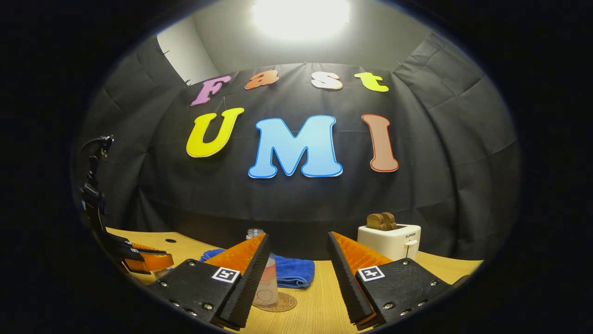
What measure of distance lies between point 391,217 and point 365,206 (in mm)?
155

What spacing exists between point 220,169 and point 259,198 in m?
0.231

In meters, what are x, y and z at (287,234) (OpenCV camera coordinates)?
(-0.040, 0.259, 0.489)

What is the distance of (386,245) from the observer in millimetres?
267

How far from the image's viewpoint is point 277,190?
1.742 ft

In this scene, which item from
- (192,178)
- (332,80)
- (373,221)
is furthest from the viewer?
(332,80)

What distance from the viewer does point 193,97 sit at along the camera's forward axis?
794mm

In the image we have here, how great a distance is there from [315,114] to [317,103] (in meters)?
0.088

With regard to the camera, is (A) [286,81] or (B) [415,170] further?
(A) [286,81]

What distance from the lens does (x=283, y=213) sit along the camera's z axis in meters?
0.507

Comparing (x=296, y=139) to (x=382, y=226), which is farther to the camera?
(x=296, y=139)

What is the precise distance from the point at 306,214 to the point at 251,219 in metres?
0.205

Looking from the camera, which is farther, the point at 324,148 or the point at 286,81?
the point at 286,81

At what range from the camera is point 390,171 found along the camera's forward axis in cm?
51.8

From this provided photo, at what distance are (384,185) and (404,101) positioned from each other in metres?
0.615

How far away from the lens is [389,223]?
1.093 feet

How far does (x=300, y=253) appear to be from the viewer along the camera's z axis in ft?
1.544

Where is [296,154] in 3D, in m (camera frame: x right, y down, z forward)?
(-0.007, -0.069, 0.560)

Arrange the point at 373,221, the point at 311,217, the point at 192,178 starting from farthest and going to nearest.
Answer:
the point at 192,178, the point at 311,217, the point at 373,221

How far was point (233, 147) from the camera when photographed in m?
0.603

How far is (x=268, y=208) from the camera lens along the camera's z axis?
20.34 inches

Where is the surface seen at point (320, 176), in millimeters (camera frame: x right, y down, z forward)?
(79, 23, 528)

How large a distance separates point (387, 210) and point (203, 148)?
2.806ft
